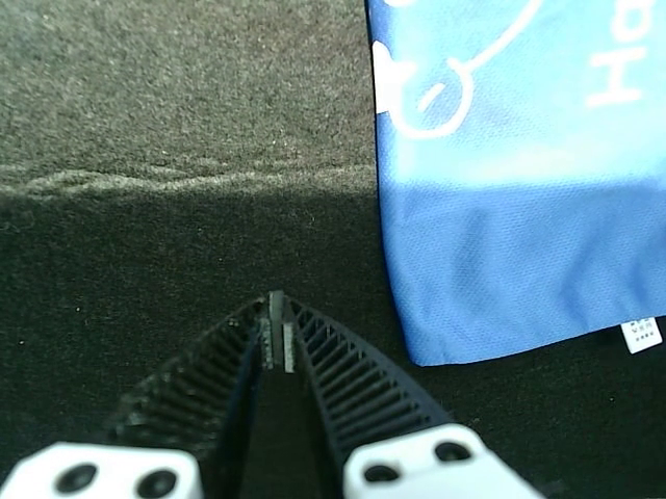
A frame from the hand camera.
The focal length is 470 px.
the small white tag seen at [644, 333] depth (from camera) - 216 mm
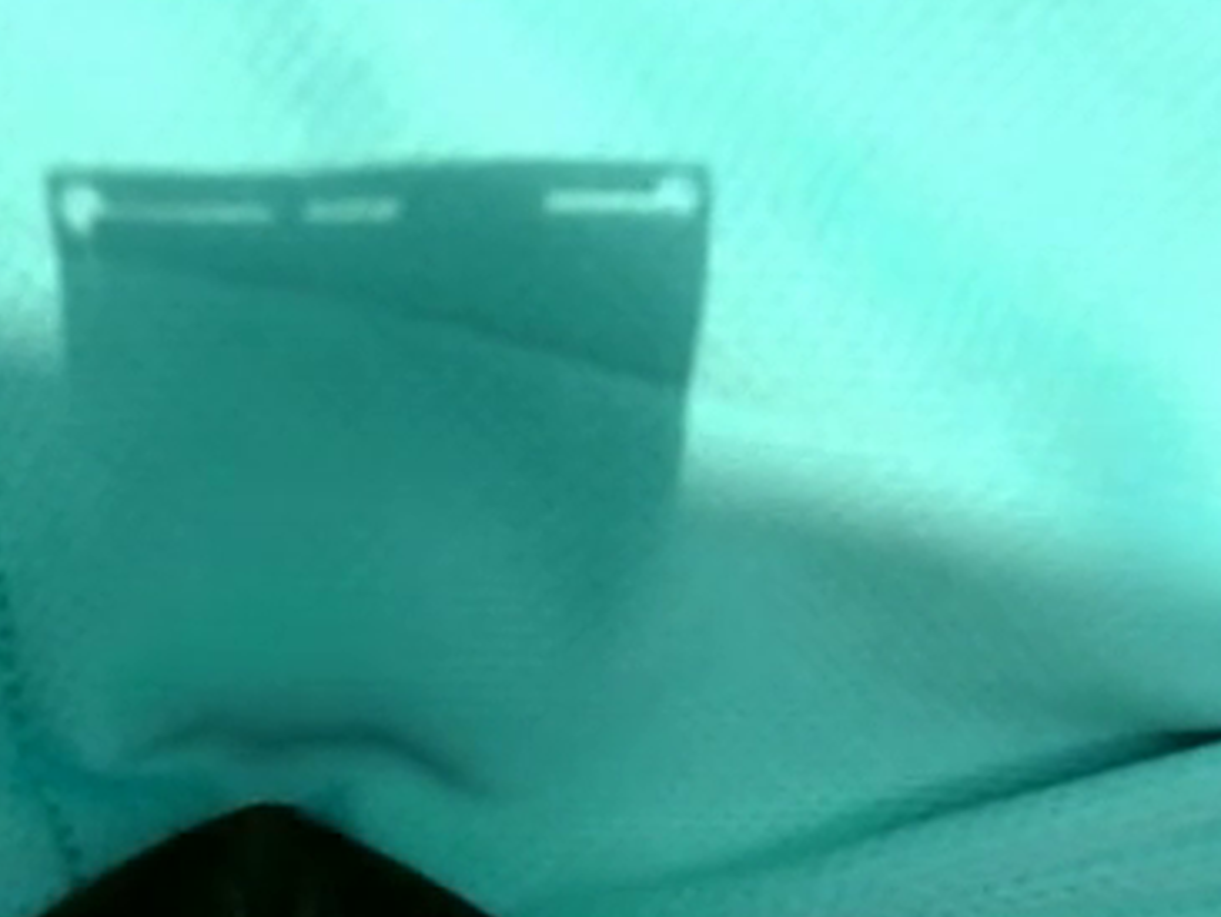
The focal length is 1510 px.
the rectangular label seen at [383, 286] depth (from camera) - 108 mm
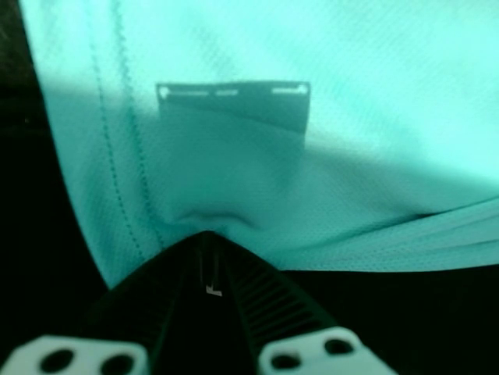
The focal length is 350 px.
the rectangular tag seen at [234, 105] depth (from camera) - 107 mm
